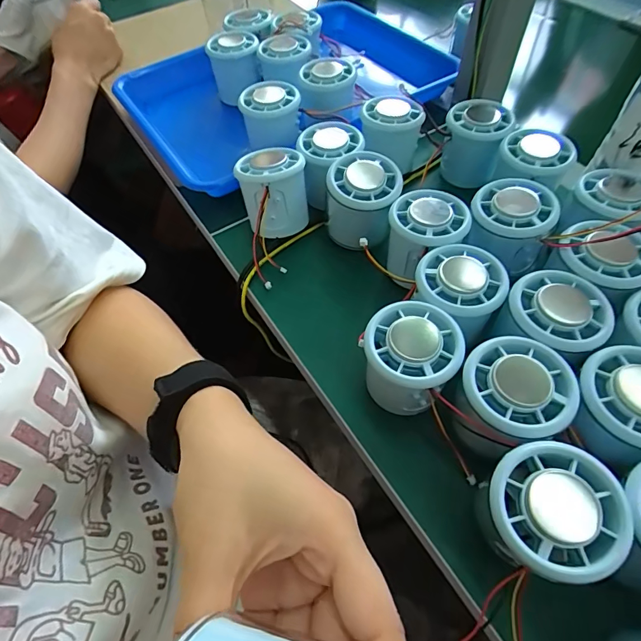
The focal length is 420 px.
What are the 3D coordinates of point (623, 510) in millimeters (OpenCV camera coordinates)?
(132, 83, 183)

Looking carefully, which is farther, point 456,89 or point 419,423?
point 456,89

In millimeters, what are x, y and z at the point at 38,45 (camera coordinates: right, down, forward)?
(-383, -374, 570)

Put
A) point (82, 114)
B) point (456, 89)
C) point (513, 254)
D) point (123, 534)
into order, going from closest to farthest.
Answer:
point (123, 534) → point (513, 254) → point (456, 89) → point (82, 114)

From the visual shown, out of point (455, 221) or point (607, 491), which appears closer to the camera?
point (607, 491)

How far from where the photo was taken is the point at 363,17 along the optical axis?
538 millimetres

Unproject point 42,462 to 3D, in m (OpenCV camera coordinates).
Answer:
(-0.137, 0.070, 0.206)

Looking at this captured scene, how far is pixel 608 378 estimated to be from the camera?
8.78 inches

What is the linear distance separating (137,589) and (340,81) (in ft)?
1.367

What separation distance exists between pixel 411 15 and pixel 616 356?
0.898 metres

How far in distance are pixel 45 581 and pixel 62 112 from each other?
0.493m

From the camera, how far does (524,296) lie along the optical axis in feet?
0.844

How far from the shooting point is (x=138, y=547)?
10.06 inches

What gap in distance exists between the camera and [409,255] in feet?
0.982

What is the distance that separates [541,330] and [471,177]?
0.659 ft

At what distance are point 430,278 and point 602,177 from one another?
157 millimetres

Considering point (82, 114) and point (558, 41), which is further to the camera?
point (558, 41)

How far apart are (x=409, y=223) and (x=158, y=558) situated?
0.271 meters

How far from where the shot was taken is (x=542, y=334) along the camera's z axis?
0.778 ft

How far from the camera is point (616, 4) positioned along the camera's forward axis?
663 millimetres

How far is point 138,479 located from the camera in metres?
0.302

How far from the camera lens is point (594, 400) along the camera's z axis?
8.52 inches

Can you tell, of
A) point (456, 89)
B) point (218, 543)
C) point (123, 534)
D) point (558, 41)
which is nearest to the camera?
point (218, 543)
